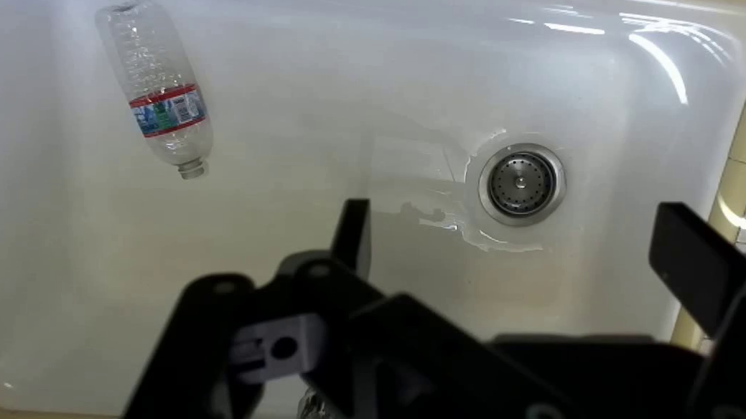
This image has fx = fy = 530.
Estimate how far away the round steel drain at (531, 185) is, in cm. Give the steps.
Real size ≈ 10.9 cm
Edge pixels: (479, 185), (564, 185)
Size in pixels = 564 − 479 = 85 px
Distance from the camera = focal length × real size ÷ size in pixels = 530 × 10.9 ÷ 85 = 68.0 cm
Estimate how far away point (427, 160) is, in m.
0.660
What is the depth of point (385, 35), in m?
0.610
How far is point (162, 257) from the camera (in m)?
0.686
